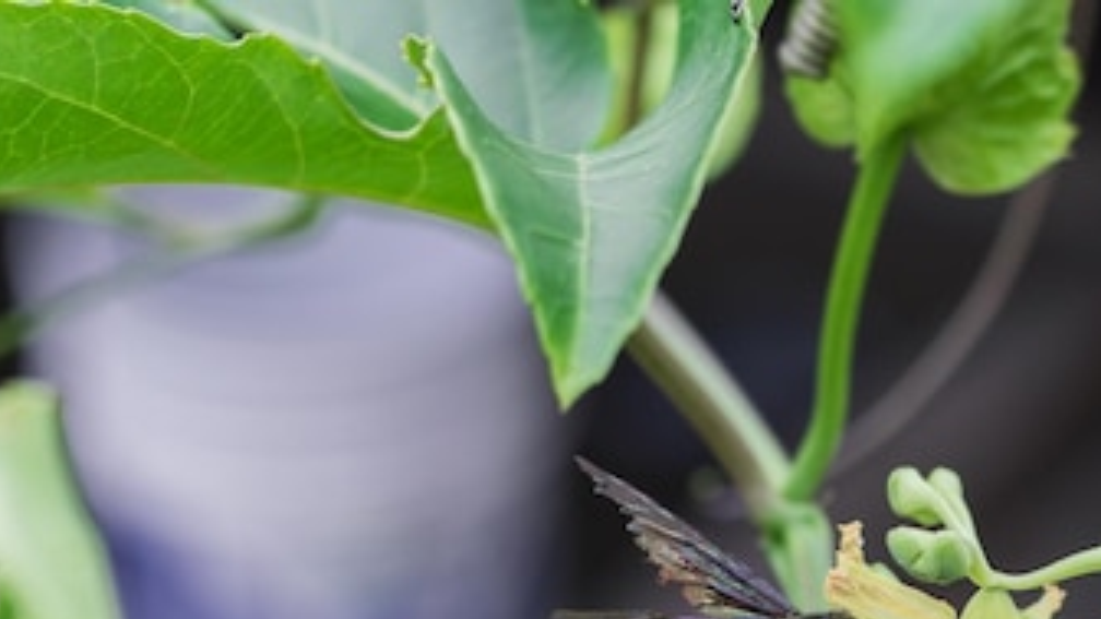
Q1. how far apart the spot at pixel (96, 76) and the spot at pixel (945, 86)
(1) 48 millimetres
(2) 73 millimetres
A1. 1

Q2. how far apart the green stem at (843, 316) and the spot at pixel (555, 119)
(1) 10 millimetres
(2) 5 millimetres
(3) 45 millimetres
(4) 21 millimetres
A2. 4

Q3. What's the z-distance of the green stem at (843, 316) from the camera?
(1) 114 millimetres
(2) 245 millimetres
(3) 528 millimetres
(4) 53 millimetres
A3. 2

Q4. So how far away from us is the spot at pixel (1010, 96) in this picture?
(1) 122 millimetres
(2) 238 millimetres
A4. 2

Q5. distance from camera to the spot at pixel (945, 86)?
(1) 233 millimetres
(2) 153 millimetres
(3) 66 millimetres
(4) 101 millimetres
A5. 1

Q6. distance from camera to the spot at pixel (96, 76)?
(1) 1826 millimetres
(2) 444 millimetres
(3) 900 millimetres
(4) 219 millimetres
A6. 4

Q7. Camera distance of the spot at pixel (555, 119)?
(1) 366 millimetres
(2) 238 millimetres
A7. 2

